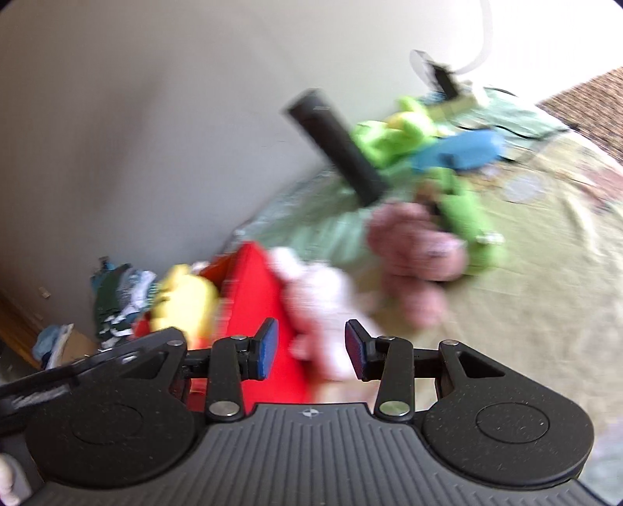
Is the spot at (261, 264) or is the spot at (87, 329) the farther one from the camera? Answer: The spot at (87, 329) is more distant.
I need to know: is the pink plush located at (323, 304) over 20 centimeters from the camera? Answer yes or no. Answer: Yes.
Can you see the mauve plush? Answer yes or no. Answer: Yes.
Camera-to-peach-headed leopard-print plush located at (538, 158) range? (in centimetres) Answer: I can't find the peach-headed leopard-print plush in this picture.
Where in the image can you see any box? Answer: (256, 296)
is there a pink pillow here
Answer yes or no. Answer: No.
